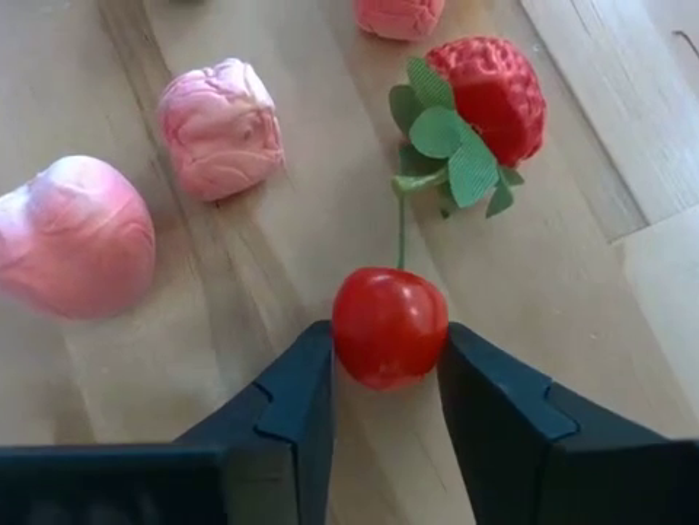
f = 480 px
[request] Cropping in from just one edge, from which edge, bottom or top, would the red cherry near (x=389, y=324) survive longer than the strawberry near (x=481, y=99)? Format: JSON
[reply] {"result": "top"}
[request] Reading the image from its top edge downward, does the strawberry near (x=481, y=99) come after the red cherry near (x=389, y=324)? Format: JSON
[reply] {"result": "no"}
